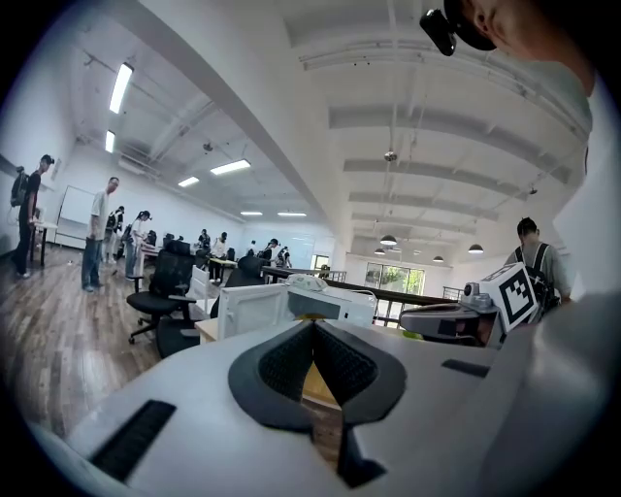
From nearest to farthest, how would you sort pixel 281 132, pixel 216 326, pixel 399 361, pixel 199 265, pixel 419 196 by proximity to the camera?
1. pixel 399 361
2. pixel 216 326
3. pixel 281 132
4. pixel 199 265
5. pixel 419 196

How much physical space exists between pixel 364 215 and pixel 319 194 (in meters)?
3.393

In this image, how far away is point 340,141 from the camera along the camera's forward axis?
270.0cm

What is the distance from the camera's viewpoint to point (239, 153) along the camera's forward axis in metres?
3.130

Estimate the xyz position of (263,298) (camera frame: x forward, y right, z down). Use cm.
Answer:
(57.0, -19.9, 21.0)

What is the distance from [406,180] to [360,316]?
4.123 meters

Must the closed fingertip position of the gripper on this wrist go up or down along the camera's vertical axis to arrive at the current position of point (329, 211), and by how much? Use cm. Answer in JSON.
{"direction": "up", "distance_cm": 85.5}

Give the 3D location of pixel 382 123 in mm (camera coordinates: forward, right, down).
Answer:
(1879, 1195, -2090)

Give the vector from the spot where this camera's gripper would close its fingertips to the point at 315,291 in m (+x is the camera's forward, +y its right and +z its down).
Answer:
(0.557, 0.012, 0.152)

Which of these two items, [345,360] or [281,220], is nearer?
[345,360]

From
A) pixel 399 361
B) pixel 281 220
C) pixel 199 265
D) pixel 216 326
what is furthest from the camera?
pixel 281 220

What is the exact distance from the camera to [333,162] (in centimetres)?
285.7

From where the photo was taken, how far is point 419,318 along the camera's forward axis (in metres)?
0.156

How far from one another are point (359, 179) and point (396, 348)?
4.374 m

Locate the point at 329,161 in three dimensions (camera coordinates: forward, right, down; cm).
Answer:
(263.3, 35.0, -170.3)

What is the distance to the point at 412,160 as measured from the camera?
2.651 metres

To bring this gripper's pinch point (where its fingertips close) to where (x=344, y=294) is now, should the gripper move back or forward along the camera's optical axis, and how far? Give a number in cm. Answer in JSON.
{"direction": "forward", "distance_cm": 57.9}

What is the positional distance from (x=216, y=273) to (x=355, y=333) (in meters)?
5.130

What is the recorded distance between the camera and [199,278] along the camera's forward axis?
51.75 inches

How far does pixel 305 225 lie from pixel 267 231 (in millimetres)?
1561

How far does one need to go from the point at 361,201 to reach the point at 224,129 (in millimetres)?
4199

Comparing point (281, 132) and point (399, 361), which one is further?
point (281, 132)

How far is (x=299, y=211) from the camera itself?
5415 mm

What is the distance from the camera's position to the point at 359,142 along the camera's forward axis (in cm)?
260.9

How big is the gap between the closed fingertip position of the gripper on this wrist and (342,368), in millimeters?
44

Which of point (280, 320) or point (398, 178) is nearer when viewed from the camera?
point (280, 320)

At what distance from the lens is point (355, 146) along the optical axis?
274.6 cm
